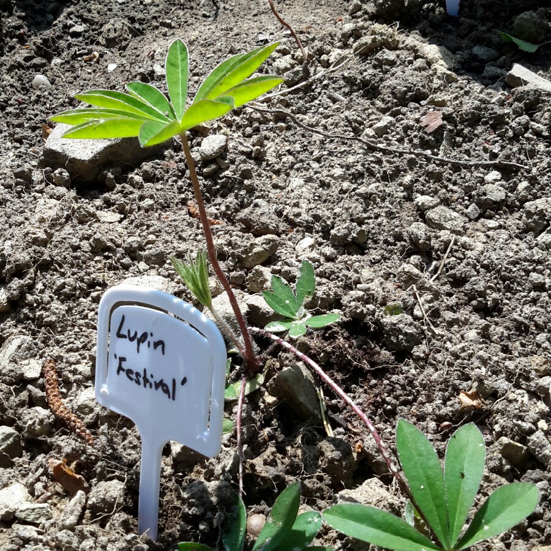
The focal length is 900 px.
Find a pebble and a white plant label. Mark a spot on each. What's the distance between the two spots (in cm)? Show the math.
Pebble: at (446, 219), depth ≈ 50.0 cm
White plant label: at (160, 378), depth ≈ 38.2 cm
Difference across the image ≈ 16.3 cm
Depth difference = 50.0 - 38.2 = 11.8 cm
Straight-line distance = √(difference across the image² + depth difference²) = √(16.3² + 11.8²) = 20.1 cm
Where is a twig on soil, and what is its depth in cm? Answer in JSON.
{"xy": [389, 149], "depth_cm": 53.0}
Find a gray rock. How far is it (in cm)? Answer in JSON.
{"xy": [92, 155], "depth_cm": 53.5}
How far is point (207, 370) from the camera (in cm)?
36.7
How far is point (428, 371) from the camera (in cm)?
44.5
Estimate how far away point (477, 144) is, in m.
0.53
